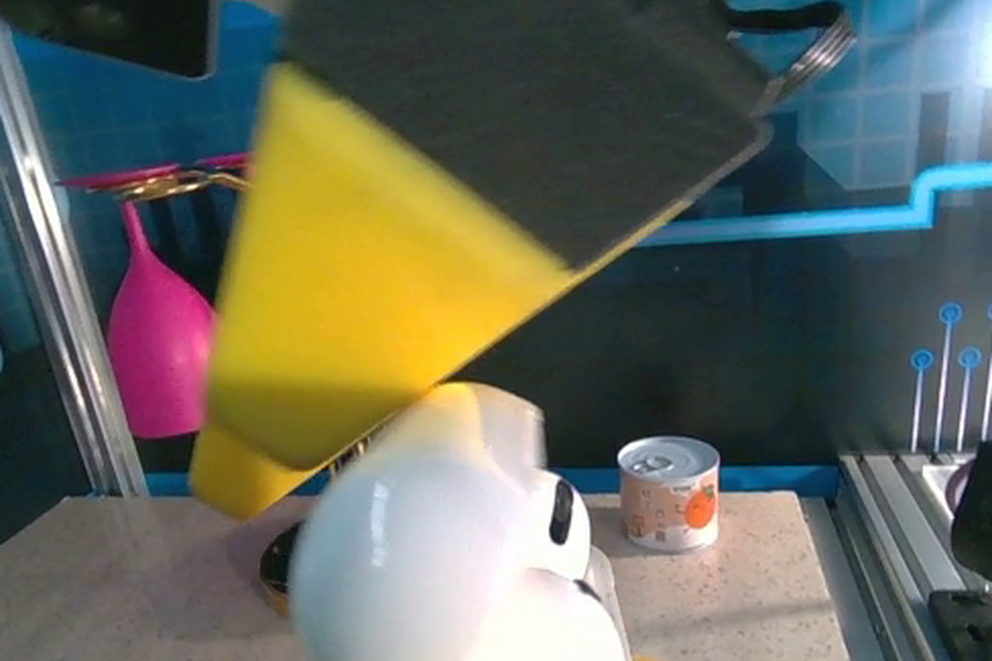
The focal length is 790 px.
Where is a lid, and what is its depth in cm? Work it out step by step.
Location: (659, 460)
Endpoints: (618, 458), (718, 458)
Span in pixels = 718 - 618 = 100 px
Real span: about 7.4 cm
Distance = focal length * real span / span in pixels = 790 * 7.4 / 100 = 58.5 cm
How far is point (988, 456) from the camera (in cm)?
36.4
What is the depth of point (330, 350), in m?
0.082
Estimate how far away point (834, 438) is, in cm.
70.1
